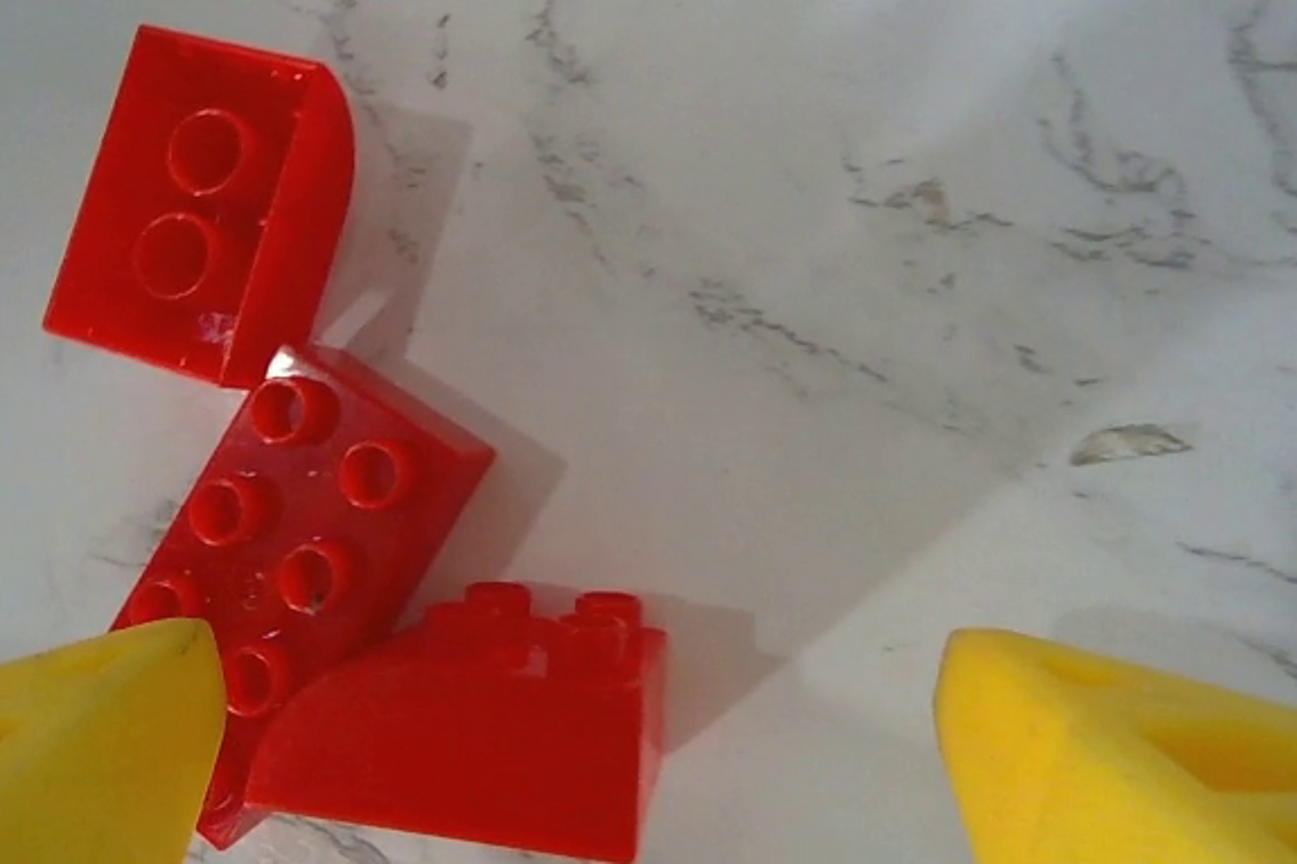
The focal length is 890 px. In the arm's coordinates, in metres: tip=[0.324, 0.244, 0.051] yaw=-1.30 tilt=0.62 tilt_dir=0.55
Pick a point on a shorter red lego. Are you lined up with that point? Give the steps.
Shorter red lego: at (501, 727)
Spot straight below the gripper: (598, 653)
Offset right in the picture ~ -0.010 m
Offset up in the picture ~ -0.007 m
Picture right, in the arm's axes = (cos(yaw), sin(yaw)) = (cos(-1.30), sin(-1.30)) = (0.267, -0.964)
Picture up, in the arm's axes = (-sin(yaw), cos(yaw)) = (0.964, 0.267)
Move = offset right * picture right + offset up * picture up = -0.010 * (0.267, -0.964) + (-0.007) * (0.964, 0.267) = (-0.009, 0.008) m
Target = tip + move = (0.324, 0.244) + (-0.009, 0.008) = (0.315, 0.252) m
Distance to move = sqrt((-0.009)**2 + 0.008**2) = 0.012 m
Lined up (within 0.02 m)? 0.012 < 0.02, so yes
